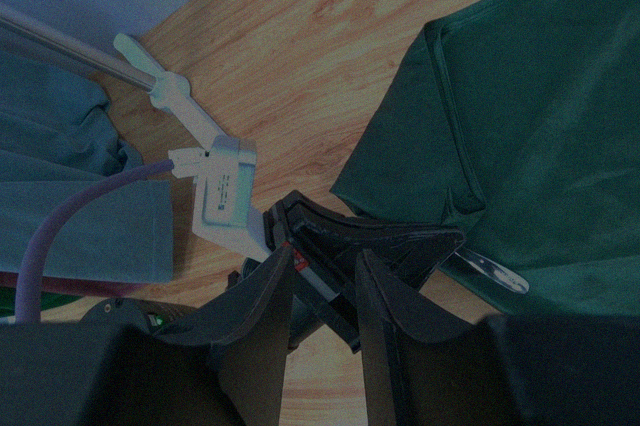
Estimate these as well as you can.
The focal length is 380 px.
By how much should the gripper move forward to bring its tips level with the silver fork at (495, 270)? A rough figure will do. ~3 inches
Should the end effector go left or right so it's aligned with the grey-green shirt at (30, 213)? left
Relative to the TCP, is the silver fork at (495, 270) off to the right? yes
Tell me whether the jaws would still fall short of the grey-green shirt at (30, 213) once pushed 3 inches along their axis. yes
